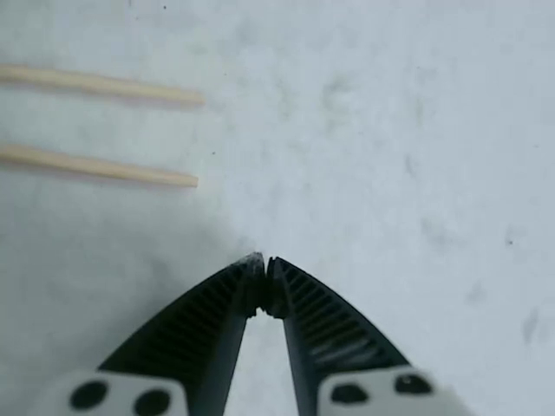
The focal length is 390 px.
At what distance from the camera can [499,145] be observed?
0.20 metres

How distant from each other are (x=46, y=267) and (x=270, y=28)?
121mm

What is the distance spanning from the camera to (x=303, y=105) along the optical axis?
0.530ft

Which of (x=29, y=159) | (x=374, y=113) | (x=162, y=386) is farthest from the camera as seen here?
(x=374, y=113)

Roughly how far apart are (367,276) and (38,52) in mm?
145

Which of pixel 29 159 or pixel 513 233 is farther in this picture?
pixel 513 233

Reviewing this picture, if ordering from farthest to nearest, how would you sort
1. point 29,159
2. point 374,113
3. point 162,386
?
point 374,113 → point 29,159 → point 162,386

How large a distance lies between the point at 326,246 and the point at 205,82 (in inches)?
3.11

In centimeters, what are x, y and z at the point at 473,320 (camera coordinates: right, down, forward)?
(8.4, 5.0, 17.7)

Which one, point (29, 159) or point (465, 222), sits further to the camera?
point (465, 222)

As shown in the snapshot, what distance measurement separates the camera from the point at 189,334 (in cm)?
9.4

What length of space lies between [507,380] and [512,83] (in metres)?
0.15

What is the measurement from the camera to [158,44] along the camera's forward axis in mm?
144

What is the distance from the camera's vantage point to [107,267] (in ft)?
0.42

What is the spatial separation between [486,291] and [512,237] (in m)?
0.03

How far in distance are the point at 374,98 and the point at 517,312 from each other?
0.12 metres

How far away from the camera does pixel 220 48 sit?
152 millimetres

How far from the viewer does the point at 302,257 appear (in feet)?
0.50

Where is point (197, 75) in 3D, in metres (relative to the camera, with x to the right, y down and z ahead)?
(-0.033, -0.050, 0.148)

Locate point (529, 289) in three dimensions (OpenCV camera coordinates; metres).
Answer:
(0.118, 0.039, 0.191)

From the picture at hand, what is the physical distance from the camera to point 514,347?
0.18 m

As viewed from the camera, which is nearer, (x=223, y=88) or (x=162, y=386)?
(x=162, y=386)

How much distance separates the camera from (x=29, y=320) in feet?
0.40
